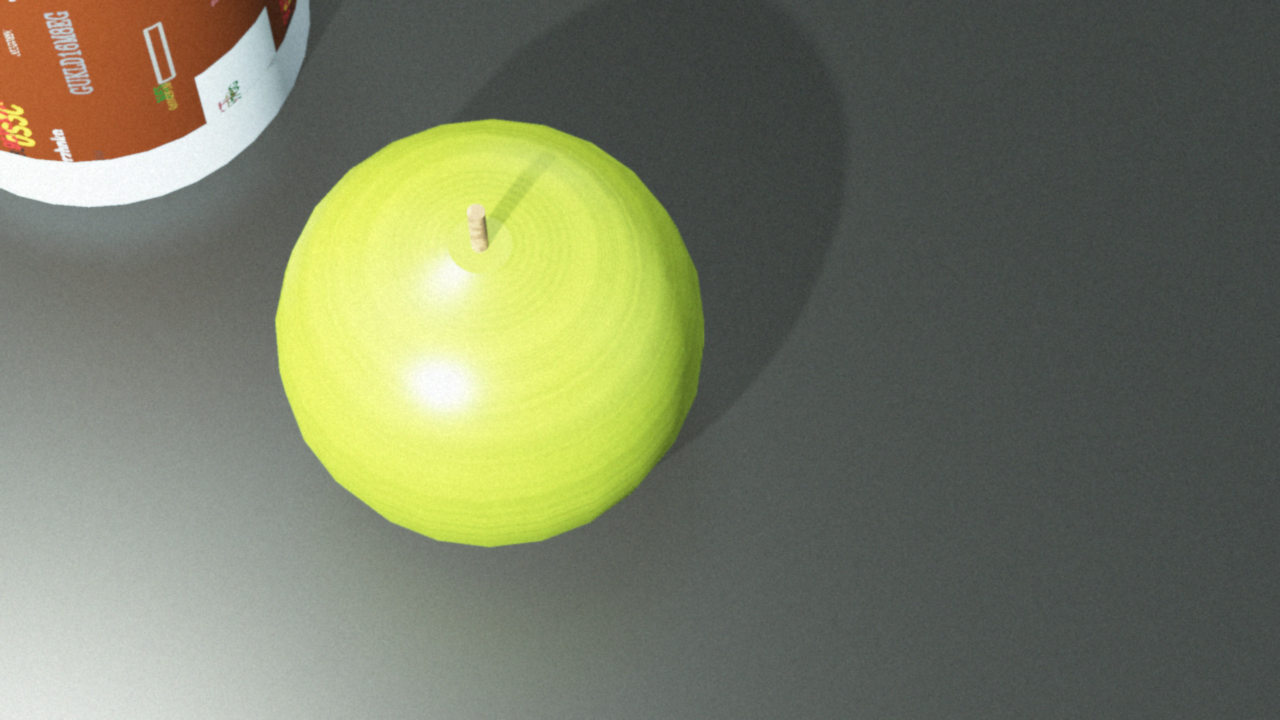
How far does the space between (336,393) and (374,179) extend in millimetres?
32

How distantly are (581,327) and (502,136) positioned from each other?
0.109 feet

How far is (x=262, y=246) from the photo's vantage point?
1.762 ft

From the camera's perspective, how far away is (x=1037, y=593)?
0.511 m

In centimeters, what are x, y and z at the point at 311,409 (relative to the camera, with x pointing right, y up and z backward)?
(-4.7, -0.7, -48.3)

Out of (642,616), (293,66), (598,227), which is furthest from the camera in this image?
(293,66)

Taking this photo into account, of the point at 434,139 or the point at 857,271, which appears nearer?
the point at 434,139

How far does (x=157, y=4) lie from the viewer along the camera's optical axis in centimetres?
49.3

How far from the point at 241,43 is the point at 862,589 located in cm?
12.7

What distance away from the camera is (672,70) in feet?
1.802

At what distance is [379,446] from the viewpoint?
476mm

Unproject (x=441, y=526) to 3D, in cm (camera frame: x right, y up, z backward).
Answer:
(-2.9, -2.4, -48.6)

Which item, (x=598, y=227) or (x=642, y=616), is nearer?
(x=598, y=227)

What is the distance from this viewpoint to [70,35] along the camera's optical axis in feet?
1.612

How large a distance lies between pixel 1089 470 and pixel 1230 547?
24 millimetres

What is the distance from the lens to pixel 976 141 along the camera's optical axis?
54.3cm

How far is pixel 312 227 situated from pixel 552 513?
0.178 ft

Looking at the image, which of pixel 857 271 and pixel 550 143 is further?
pixel 857 271

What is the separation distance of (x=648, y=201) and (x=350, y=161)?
0.073 metres

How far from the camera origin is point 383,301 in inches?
18.56

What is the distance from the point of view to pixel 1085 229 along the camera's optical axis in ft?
1.760

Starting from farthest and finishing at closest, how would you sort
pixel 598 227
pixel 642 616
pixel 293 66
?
pixel 293 66 > pixel 642 616 > pixel 598 227

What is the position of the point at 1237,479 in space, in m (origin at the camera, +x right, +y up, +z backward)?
(0.092, -0.018, -0.518)
